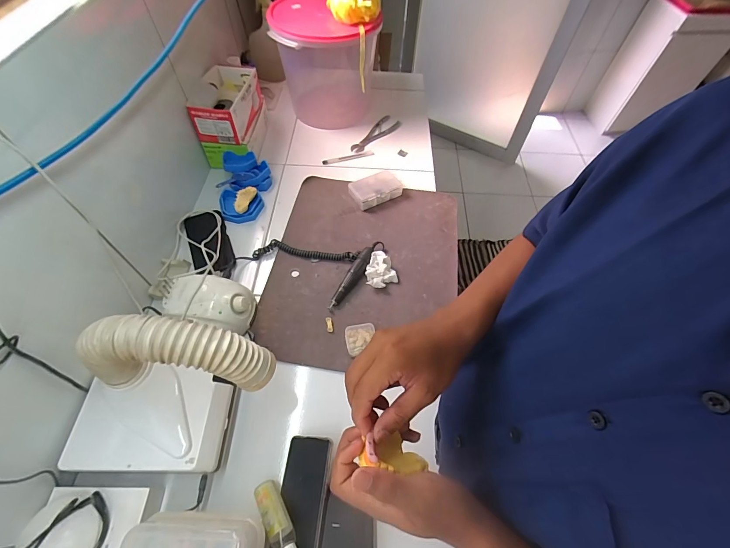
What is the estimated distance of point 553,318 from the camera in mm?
285

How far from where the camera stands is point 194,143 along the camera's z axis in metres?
0.80

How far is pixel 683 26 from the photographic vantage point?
1.72 metres

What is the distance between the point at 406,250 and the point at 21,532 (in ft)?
2.40

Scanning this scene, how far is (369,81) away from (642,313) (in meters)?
1.06

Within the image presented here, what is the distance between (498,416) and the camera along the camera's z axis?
32.3 centimetres

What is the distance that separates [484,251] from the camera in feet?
5.62

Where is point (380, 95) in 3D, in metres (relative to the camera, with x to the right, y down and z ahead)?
(0.052, -0.585, 1.103)

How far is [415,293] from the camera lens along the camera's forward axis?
0.69 m

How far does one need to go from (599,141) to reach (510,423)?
2.58 m

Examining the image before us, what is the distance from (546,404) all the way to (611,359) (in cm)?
6.8

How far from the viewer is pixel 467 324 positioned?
1.100 ft

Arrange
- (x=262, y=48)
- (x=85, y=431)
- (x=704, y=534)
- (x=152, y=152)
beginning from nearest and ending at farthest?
(x=704, y=534) → (x=85, y=431) → (x=152, y=152) → (x=262, y=48)

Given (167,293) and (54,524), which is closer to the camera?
(54,524)

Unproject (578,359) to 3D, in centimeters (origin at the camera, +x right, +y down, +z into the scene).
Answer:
(16.4, 6.6, 25.9)

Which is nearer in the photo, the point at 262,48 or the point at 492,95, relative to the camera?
the point at 262,48

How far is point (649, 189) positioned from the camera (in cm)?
23.8

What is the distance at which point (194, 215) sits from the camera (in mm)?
771

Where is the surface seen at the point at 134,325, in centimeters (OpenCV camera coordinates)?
(-27.8, 6.2, 40.7)

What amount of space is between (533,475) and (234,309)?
1.651 feet

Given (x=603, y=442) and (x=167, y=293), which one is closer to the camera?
(x=603, y=442)

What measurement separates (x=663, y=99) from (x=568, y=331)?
2531mm

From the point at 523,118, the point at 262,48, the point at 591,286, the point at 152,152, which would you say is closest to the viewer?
the point at 591,286
